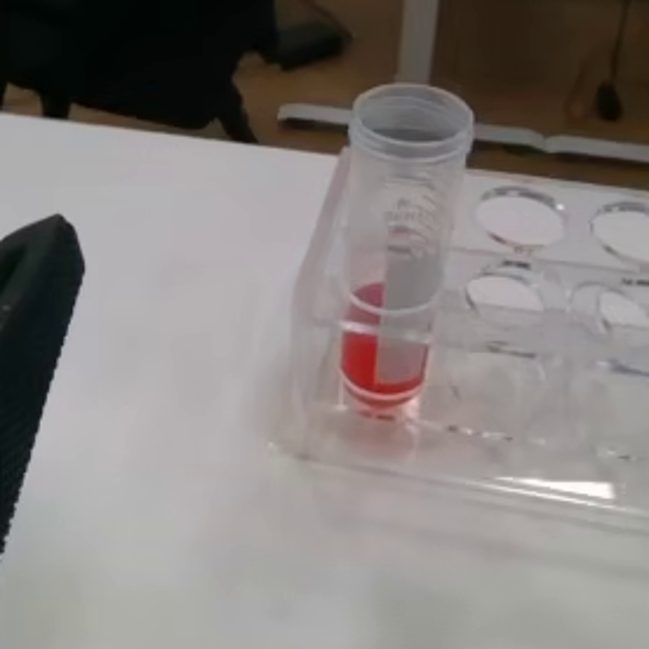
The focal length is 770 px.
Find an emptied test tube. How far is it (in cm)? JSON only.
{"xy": [410, 118], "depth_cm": 19.0}
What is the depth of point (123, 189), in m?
0.36
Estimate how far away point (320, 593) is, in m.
0.22
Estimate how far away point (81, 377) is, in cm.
28.2
